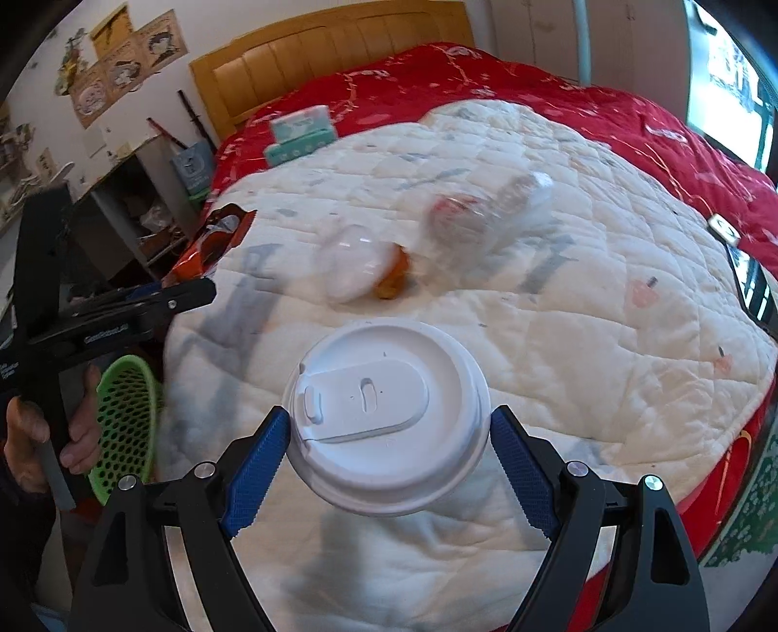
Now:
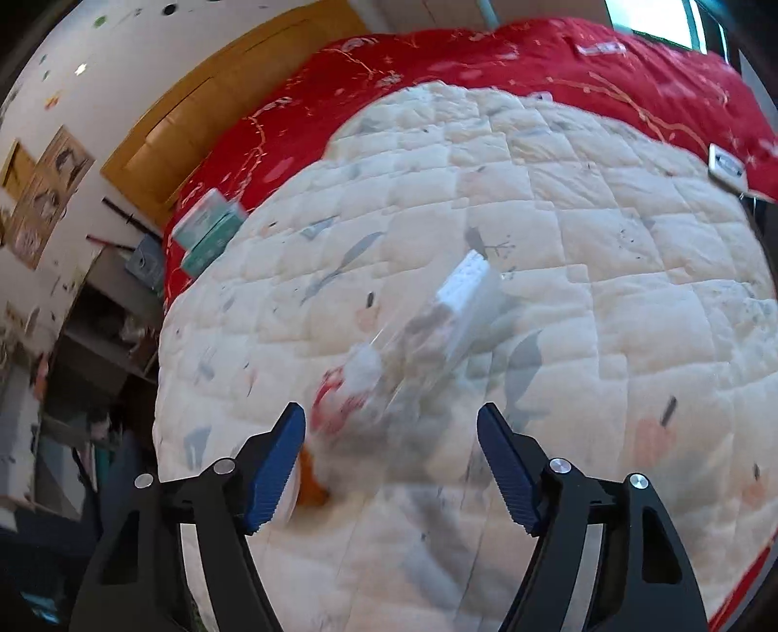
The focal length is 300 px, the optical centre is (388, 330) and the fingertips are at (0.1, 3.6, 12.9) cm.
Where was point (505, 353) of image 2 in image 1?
[550, 238]
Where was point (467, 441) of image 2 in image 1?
[524, 267]
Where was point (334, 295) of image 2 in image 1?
[427, 191]
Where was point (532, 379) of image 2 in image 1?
[568, 248]
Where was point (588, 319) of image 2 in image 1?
[602, 240]
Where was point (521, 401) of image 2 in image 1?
[561, 253]
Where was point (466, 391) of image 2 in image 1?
[524, 247]
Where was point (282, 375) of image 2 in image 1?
[369, 224]
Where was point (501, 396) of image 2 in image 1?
[548, 251]
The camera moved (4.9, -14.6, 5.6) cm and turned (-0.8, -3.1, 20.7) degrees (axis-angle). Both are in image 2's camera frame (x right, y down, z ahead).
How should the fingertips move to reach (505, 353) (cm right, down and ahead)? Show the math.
Match in image 1: (550, 238)
Lens distortion: too large to triangulate
Depth ≈ 16.3 cm
Right of the camera ≈ 6.8 cm
Down from the camera ≈ 1.3 cm
From the fingertips = (right, down, depth) - fingertips = (6.8, 1.3, 16.3) - (0.1, 3.6, 12.9) = (6.7, -2.3, 3.4) cm
Between the fingers? no
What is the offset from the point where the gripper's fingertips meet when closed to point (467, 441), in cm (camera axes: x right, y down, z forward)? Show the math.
Match in image 1: (524, 267)
Lens distortion: too large to triangulate
Depth ≈ 14.8 cm
Right of the camera ≈ 4.2 cm
Down from the camera ≈ 5.9 cm
From the fingertips = (right, down, depth) - fingertips = (4.2, 5.9, 14.8) - (0.1, 3.6, 12.9) = (4.1, 2.3, 1.9) cm
Between the fingers? no
